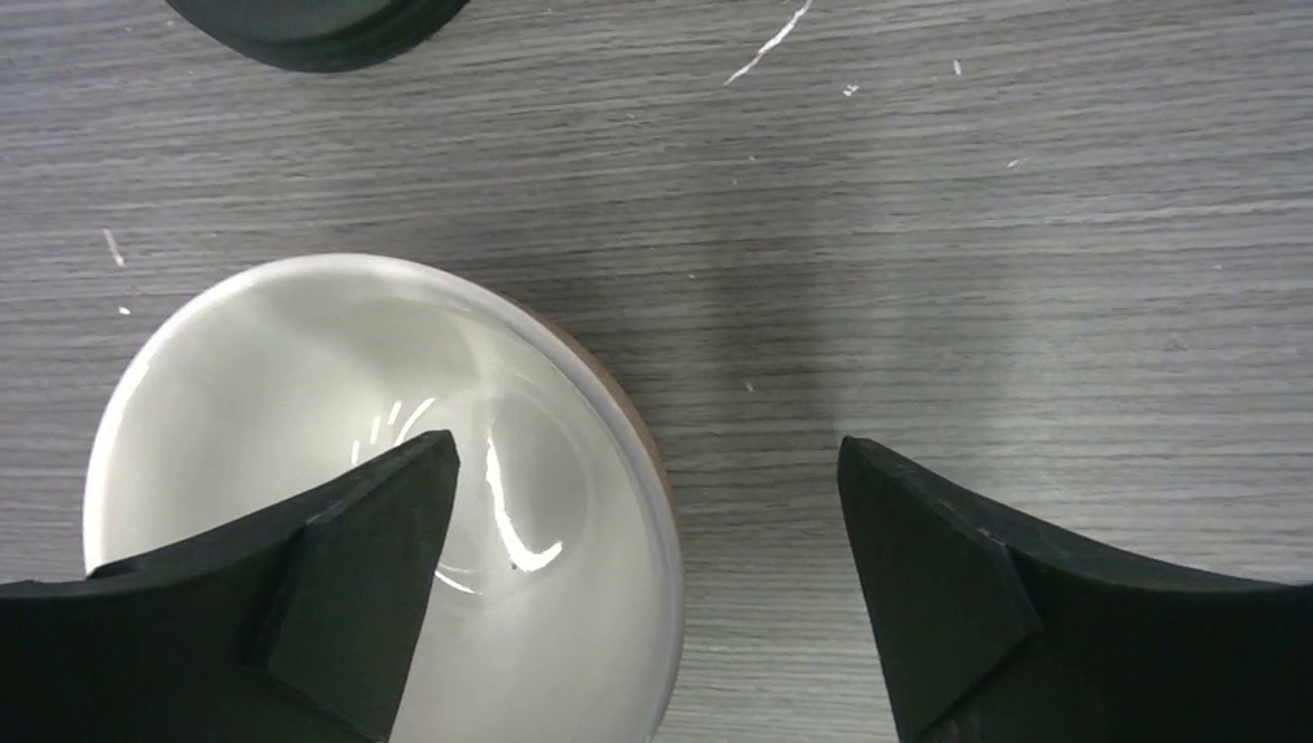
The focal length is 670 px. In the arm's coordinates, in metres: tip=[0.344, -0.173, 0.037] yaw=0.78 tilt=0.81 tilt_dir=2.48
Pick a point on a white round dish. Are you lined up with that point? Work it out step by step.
White round dish: at (335, 355)
Going straight down, the gripper lands at: (653, 440)
Offset right in the image ≈ -0.067 m
Offset up in the image ≈ 0.022 m
Image right, in the arm's axes = (cos(yaw), sin(yaw)) = (cos(0.78), sin(0.78)) = (0.711, 0.703)
Image up, in the arm's axes = (-sin(yaw), cos(yaw)) = (-0.703, 0.711)
Move = offset right * image right + offset up * image up = -0.067 * (0.711, 0.703) + 0.022 * (-0.703, 0.711) = (-0.063, -0.031) m
New position = tip + move = (0.344, -0.173) + (-0.063, -0.031) = (0.281, -0.204) m
Length of the move = sqrt((-0.063)^2 + (-0.031)^2) = 0.070 m
Lined up (within 0.02 m)? 0.070 >= 0.02, so no
